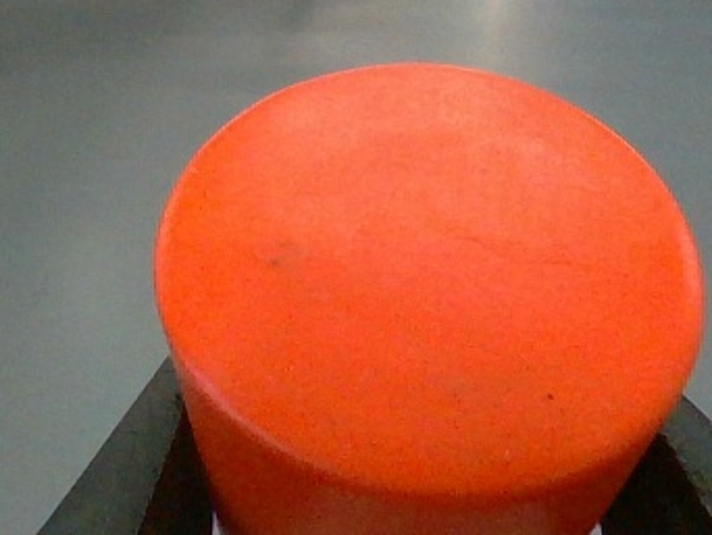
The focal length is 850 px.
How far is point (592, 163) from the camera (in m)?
0.074
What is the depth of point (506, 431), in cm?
6.2
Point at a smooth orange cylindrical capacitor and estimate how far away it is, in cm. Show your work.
Pixel: (431, 296)
Edge pixels: (191, 429), (703, 295)
Apparent span = sqrt((703 - 191)**2 + (429 - 295)**2) = 529 px
Actual span ~ 4.3 cm
Depth = focal length * actual span / apparent span = 850 * 4.3 / 529 = 6.9 cm
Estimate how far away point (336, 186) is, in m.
0.072
